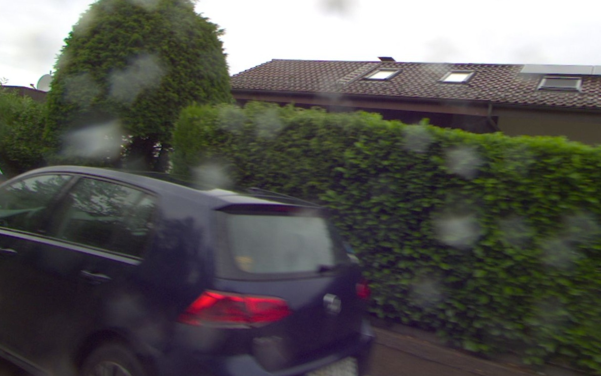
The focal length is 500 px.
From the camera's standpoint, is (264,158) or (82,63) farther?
(82,63)

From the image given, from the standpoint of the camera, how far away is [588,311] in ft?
13.5

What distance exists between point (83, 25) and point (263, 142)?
4.77 metres

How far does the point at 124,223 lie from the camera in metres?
2.81

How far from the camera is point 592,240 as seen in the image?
4.13 metres

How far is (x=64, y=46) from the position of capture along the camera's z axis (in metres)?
9.21

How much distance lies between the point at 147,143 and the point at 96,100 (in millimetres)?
1574

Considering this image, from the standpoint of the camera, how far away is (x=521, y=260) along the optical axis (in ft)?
14.3

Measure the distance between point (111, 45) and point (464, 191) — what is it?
6.40 meters

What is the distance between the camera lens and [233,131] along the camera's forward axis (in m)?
6.66

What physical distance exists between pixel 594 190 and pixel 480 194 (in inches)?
37.3

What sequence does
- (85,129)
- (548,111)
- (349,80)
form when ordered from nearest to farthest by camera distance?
(85,129), (548,111), (349,80)

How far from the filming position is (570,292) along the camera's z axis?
4.17m

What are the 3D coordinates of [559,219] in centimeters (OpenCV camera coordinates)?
(227, 26, 428)

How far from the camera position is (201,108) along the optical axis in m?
7.35

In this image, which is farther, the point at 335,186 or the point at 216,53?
the point at 216,53

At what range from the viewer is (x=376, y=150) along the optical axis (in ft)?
17.5

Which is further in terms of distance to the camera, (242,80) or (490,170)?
(242,80)

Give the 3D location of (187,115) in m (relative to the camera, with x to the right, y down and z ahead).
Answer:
(-1.59, -0.98, 7.19)

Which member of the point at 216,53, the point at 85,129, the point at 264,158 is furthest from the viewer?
the point at 216,53

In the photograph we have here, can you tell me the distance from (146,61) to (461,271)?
618 cm

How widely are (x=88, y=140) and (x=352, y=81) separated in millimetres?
8731

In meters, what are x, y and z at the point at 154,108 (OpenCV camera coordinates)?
(-2.38, -1.26, 8.39)
